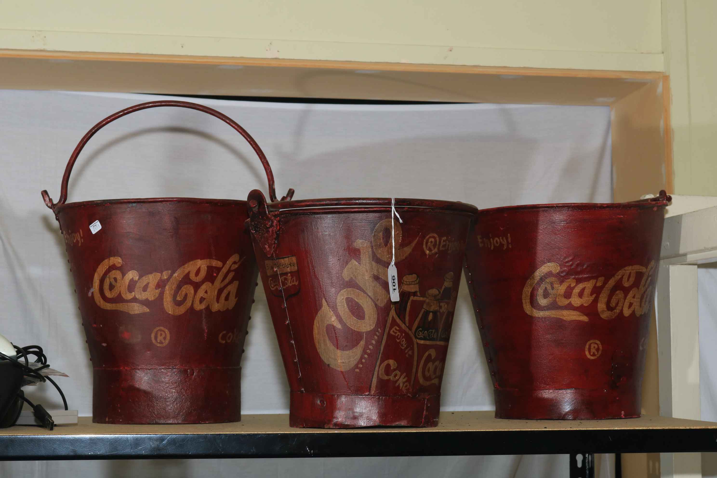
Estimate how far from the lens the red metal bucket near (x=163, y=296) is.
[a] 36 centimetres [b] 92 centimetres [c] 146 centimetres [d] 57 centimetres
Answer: c
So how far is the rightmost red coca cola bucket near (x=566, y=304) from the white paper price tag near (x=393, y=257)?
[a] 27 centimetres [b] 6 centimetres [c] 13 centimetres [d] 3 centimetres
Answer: a
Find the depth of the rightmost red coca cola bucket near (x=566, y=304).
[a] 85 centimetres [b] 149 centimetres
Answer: b
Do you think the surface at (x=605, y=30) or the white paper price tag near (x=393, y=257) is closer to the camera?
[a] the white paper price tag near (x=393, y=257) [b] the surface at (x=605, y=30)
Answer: a
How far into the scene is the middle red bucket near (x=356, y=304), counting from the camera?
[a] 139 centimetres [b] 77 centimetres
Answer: a
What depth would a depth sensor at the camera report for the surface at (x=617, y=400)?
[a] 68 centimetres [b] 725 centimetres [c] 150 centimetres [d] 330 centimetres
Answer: c
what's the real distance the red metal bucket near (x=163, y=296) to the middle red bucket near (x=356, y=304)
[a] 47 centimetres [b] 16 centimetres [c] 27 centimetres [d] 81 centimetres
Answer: c
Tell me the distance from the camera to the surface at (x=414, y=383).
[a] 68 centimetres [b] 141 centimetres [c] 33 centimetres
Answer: b
